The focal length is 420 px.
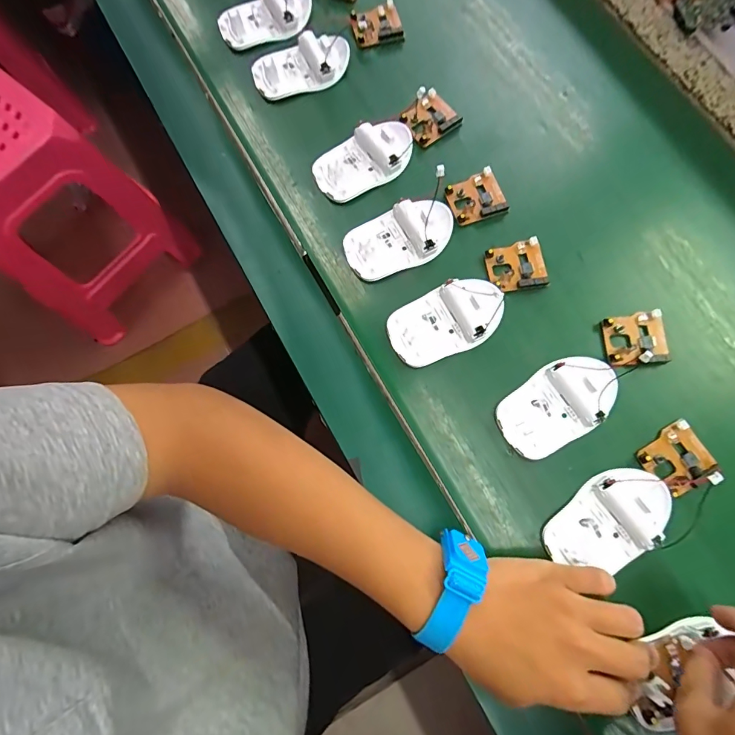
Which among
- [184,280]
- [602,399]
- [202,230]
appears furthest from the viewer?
[202,230]

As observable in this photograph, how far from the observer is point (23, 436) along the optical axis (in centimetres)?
21.1

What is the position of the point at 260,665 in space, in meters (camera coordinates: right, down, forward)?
(-0.091, 0.253, 0.353)

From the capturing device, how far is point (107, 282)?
1.074 meters

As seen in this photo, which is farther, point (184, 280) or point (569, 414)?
point (184, 280)

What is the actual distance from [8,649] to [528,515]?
1.030ft

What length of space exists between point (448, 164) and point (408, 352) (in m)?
0.193

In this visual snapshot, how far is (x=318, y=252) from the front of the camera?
1.223 ft

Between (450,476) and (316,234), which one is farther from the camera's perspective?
(316,234)

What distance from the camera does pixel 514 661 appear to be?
0.824 feet

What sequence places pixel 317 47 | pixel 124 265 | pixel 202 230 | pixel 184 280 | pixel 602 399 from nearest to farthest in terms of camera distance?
pixel 602 399 → pixel 317 47 → pixel 124 265 → pixel 184 280 → pixel 202 230

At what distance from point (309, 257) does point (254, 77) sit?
0.202m

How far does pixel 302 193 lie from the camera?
392mm

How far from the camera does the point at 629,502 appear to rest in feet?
0.993

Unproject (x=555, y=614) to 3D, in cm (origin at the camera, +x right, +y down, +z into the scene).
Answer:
(11.6, 15.2, 25.6)

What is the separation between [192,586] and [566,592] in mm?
314

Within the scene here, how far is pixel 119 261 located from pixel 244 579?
965mm

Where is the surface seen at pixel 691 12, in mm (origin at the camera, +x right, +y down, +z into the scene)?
(326, -357, 419)

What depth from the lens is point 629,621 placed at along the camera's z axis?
25.5 cm

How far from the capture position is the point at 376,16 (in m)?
0.440

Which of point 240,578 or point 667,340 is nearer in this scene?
point 667,340

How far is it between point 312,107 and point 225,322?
92.1cm

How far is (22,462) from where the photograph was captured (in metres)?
0.206
